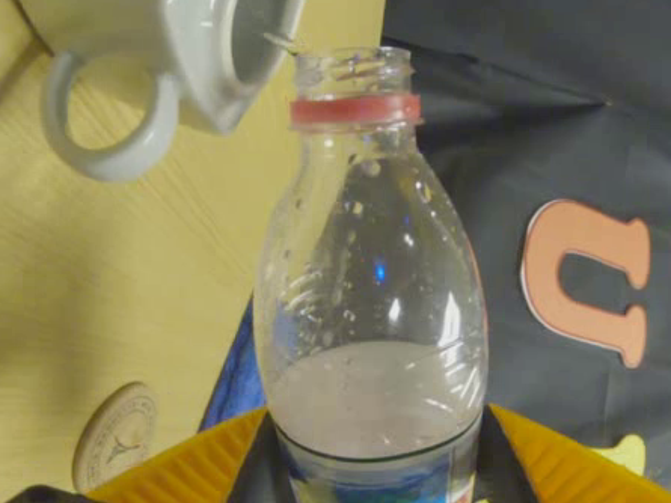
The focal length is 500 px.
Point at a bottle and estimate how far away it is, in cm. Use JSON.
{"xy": [370, 312], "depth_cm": 10.3}
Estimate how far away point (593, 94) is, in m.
0.865
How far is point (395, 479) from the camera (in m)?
0.108
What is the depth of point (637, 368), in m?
0.708
